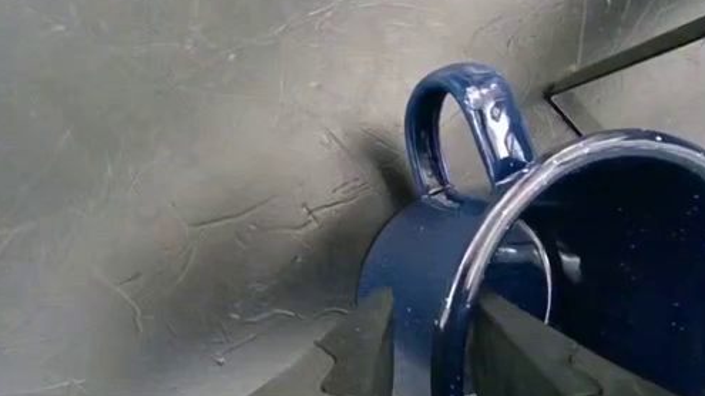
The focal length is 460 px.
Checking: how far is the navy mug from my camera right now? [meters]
The distance between the lens and the navy mug is 0.149 m.
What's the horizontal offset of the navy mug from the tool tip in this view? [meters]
Laterally, the navy mug lies away from the gripper tips by 0.065 m right.
